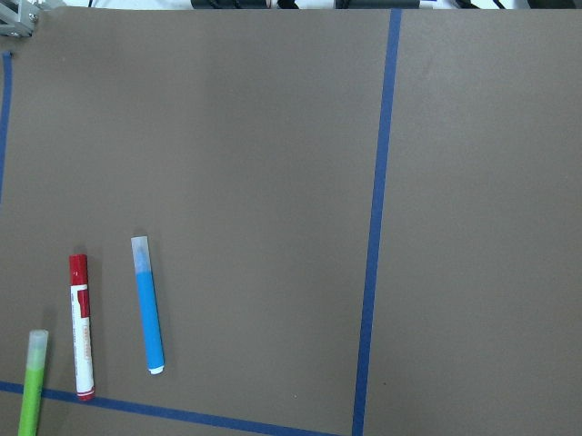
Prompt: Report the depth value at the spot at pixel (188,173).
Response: roughly 41.7 cm

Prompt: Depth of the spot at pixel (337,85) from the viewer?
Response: roughly 39.8 cm

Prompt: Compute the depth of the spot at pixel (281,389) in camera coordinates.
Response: roughly 39.7 cm

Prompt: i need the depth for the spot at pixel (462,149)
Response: roughly 37.9 cm

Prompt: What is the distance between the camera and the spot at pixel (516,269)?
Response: roughly 36.9 cm

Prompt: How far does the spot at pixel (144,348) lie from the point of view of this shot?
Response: roughly 42.0 cm

